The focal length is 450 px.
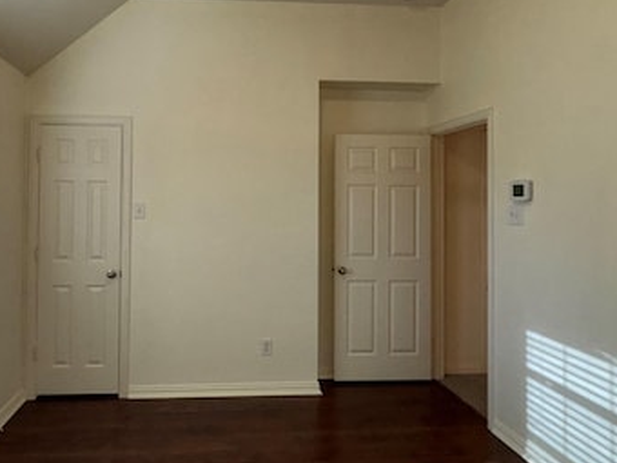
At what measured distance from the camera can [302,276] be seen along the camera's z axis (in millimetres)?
3473

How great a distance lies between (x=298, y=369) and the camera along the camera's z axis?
11.5 feet

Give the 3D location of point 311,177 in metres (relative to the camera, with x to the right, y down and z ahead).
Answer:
(-0.01, -0.43, 3.43)

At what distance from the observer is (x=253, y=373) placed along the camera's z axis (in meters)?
3.43

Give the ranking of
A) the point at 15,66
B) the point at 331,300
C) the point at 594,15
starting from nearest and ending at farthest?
the point at 594,15 → the point at 15,66 → the point at 331,300

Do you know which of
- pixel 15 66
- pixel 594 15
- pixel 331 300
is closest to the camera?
pixel 594 15

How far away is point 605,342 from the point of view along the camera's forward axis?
90.7 inches

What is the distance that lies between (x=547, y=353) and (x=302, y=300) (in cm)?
154

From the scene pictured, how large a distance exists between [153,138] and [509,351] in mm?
2692

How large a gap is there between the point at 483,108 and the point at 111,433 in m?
3.13

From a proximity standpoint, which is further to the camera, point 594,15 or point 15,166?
point 15,166

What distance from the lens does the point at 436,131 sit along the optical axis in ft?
12.1

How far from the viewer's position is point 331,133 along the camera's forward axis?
374cm

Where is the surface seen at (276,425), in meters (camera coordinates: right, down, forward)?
(-0.24, 1.22, 3.00)

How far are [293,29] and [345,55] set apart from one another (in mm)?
446

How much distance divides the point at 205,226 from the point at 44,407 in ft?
5.50

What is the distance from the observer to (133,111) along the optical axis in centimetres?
310

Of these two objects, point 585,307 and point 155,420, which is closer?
point 585,307

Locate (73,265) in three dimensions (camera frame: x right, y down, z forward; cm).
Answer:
(-174, 25, 312)

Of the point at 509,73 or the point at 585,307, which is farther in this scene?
the point at 509,73

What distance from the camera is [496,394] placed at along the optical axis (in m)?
3.09

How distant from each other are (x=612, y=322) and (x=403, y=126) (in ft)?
6.84

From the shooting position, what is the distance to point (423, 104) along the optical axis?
3.85 meters
